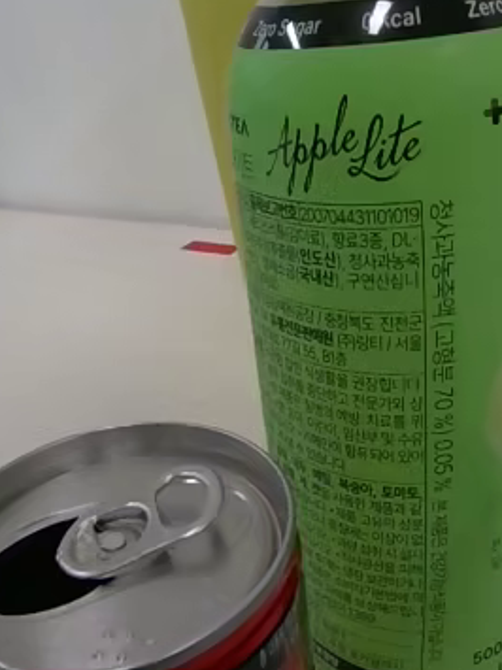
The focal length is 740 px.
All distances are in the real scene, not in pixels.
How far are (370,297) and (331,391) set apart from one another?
2.2 centimetres

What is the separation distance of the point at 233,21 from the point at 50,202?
0.426 metres

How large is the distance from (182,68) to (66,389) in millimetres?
280

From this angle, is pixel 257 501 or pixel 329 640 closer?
pixel 257 501

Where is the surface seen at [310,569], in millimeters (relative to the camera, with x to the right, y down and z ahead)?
(13, 52, 166)

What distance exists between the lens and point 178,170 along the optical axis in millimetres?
574

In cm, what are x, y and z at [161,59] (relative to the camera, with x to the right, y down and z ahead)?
(-6.6, -20.3, 53.6)

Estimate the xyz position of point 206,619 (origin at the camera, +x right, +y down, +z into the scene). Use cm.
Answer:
(-0.5, 3.4, 8.9)

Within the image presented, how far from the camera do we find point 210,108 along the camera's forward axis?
0.326 metres

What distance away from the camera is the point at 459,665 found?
16.4 cm

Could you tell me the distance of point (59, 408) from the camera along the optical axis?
34.6cm

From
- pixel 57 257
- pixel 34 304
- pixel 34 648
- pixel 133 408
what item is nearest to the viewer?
pixel 34 648

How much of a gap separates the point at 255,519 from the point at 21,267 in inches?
18.60

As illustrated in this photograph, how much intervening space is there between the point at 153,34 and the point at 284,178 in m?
0.453

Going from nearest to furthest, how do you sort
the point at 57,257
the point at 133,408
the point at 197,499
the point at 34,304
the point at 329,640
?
the point at 197,499
the point at 329,640
the point at 133,408
the point at 34,304
the point at 57,257

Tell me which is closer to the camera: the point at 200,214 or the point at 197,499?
the point at 197,499

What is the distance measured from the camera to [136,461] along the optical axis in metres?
0.120

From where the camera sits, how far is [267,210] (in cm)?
13.2

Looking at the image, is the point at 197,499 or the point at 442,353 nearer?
the point at 197,499

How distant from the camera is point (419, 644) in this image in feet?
0.526

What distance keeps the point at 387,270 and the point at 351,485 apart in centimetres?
4.6

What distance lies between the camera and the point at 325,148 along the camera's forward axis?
0.118 m

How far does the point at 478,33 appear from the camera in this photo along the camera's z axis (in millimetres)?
112
